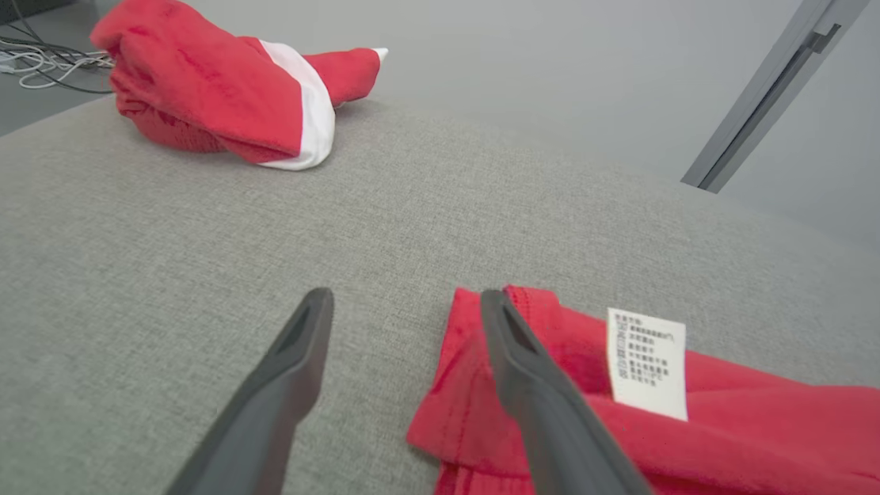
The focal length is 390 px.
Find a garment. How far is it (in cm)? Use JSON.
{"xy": [220, 92], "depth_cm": 21.7}
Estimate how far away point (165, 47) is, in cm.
20.5
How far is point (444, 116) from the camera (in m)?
0.352
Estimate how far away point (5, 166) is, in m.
0.212
